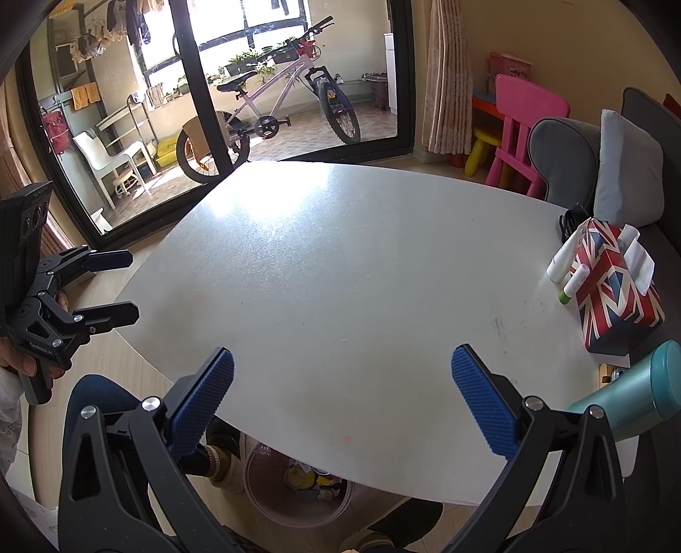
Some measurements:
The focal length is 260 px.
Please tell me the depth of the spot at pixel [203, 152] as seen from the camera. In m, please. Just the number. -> 1.347
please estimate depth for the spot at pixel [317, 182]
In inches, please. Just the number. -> 20.5
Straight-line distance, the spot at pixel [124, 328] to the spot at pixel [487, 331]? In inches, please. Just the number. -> 21.9
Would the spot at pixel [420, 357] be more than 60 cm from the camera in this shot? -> No
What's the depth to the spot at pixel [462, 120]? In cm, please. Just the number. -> 107.3
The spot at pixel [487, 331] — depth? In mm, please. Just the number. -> 271
